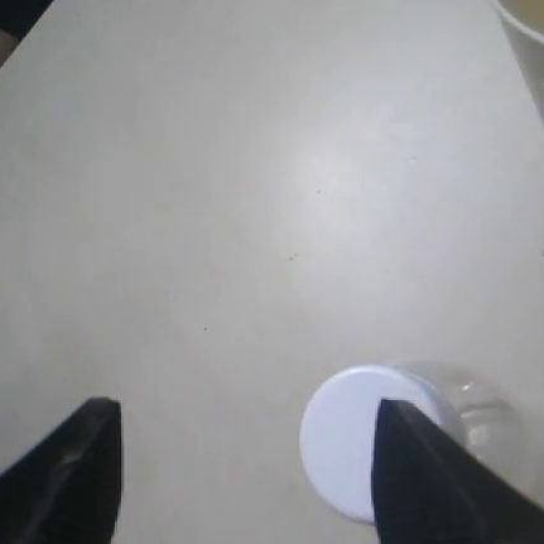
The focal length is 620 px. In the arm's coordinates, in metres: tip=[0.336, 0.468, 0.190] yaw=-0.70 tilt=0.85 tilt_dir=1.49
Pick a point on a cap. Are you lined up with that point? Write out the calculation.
Cap: pixel (346, 441)
Where the gripper would land if it went straight down: (342, 450)
Error right in the picture ~ 0.001 m
Error up in the picture ~ 0.002 m
Picture right, in the arm's axes = (cos(yaw), sin(yaw)) = (cos(-0.70), sin(-0.70)) = (0.765, -0.644)
Picture up, in the arm's axes = (-sin(yaw), cos(yaw)) = (0.644, 0.765)
Move = error right * picture right + error up * picture up = 0.001 * (0.765, -0.644) + 0.002 * (0.644, 0.765) = (0.002, 0.001) m
New position = tip + move = (0.336, 0.468) + (0.002, 0.001) = (0.338, 0.469) m
Distance to move = sqrt(0.002**2 + 0.001**2) = 0.002 m
Lined up (within 0.02 m)? 0.002 < 0.02, so yes
